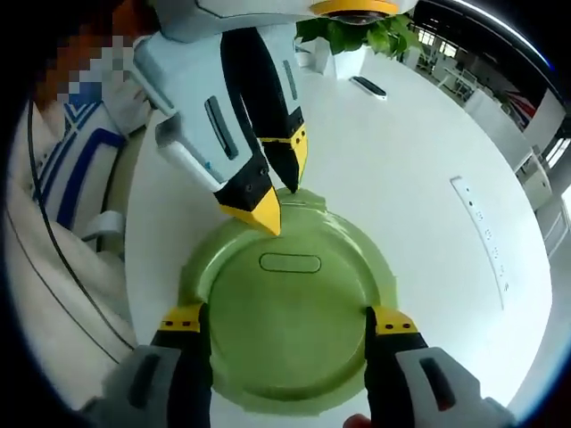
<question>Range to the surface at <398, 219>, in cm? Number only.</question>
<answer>23.0</answer>
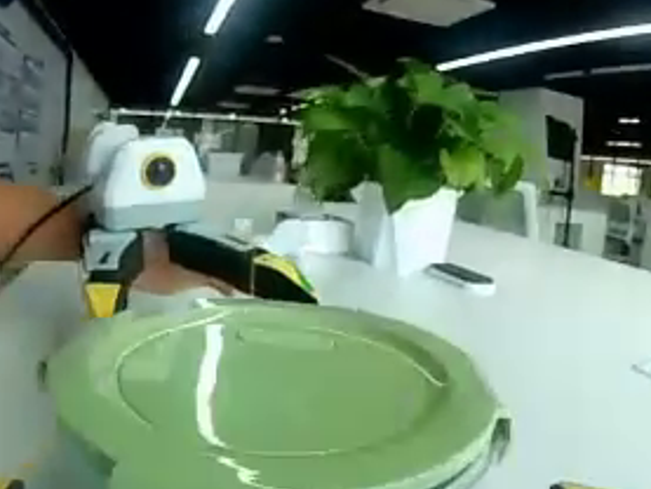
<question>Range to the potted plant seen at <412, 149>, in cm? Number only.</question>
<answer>66.4</answer>
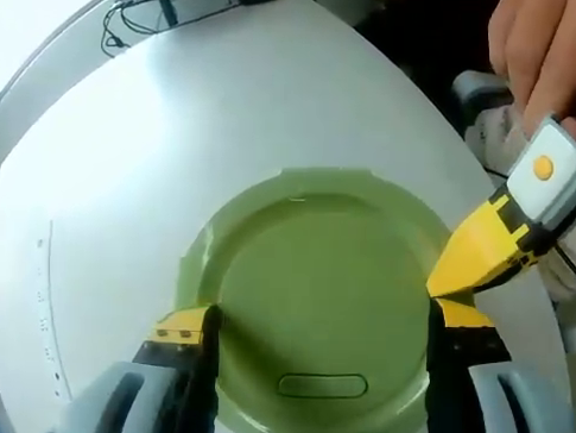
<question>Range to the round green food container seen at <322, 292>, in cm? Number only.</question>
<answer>12.3</answer>
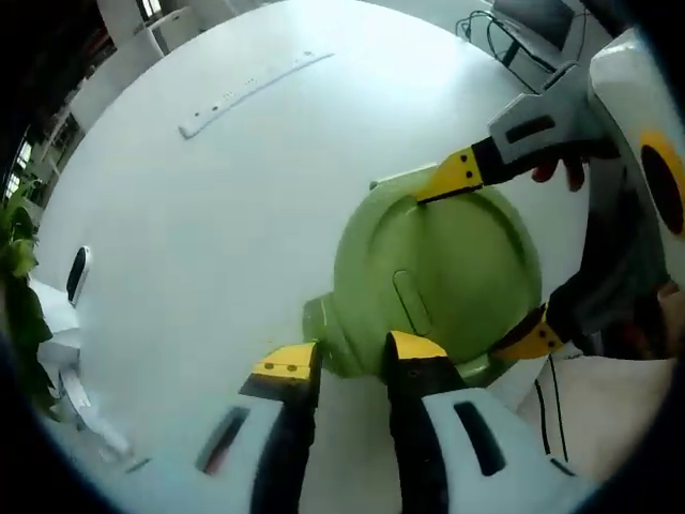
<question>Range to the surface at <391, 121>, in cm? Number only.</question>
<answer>25.9</answer>
